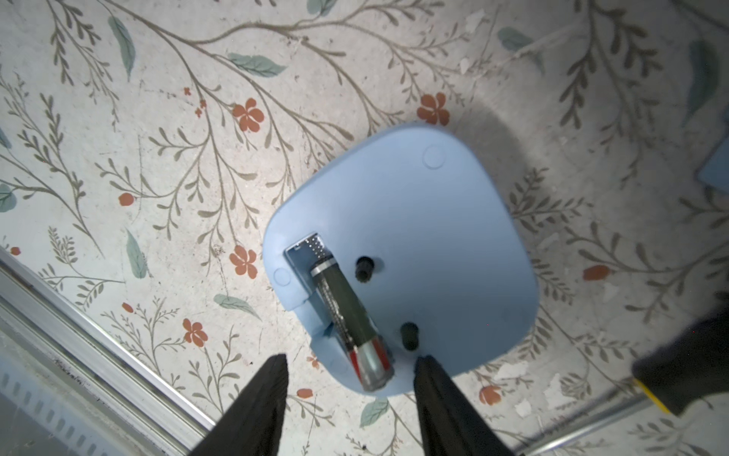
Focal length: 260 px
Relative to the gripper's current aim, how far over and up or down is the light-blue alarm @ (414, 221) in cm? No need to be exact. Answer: 2 cm to the right; 5 cm up
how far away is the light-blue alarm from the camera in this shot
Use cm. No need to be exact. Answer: roughly 9 cm
